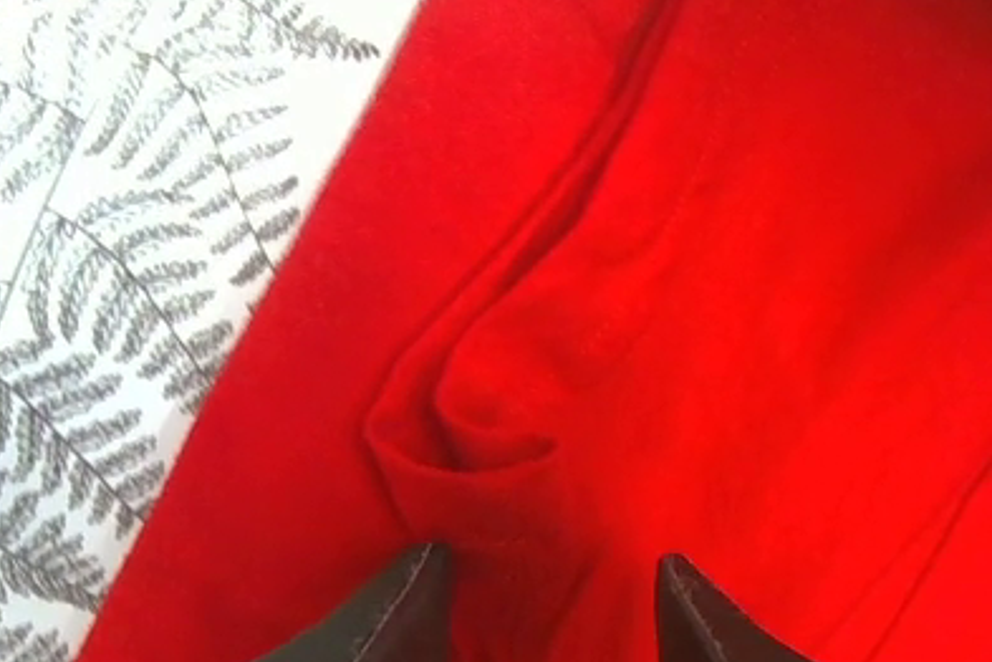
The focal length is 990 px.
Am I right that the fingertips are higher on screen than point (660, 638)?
Yes.
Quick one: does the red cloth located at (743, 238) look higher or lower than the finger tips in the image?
The red cloth located at (743, 238) is higher in the image.
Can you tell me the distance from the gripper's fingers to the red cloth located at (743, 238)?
The red cloth located at (743, 238) is 7 cm away.
